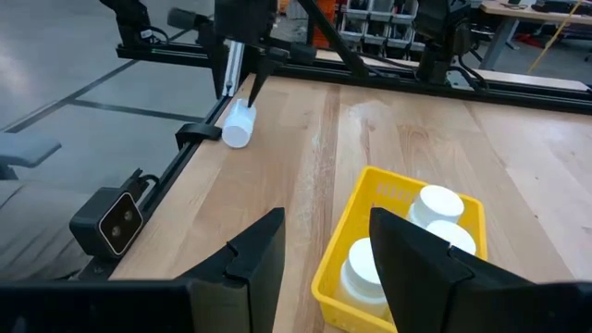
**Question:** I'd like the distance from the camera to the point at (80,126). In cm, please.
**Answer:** ~187.9 centimeters

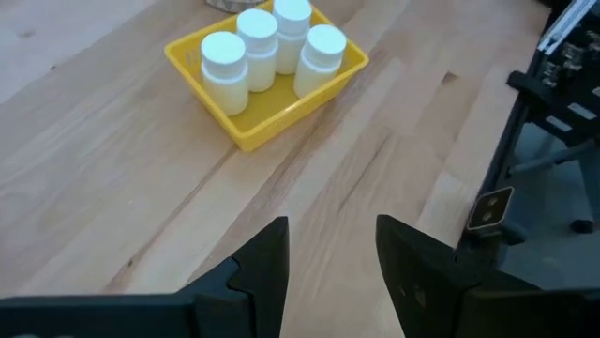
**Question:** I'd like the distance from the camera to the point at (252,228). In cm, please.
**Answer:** ~26.5 centimeters

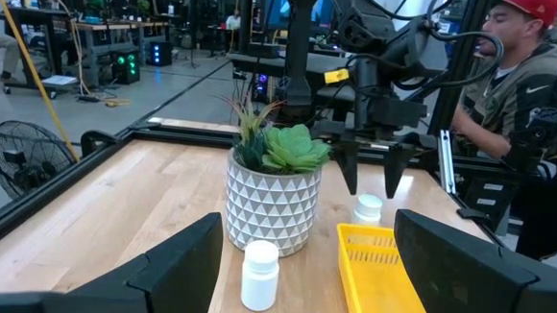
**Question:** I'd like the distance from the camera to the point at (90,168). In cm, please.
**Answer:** ~59.6 centimeters

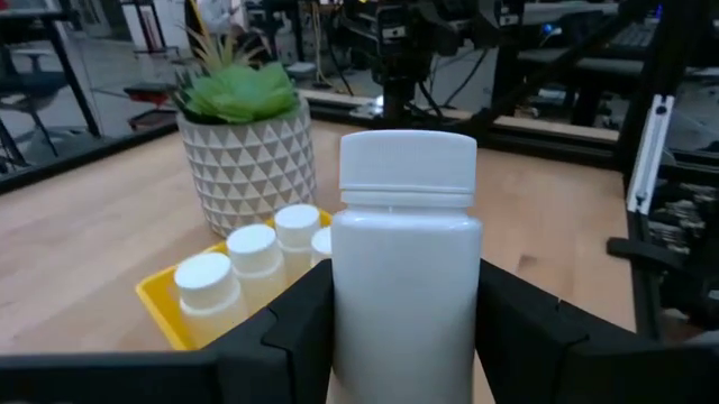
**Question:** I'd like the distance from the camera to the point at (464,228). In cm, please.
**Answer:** ~8.2 centimeters

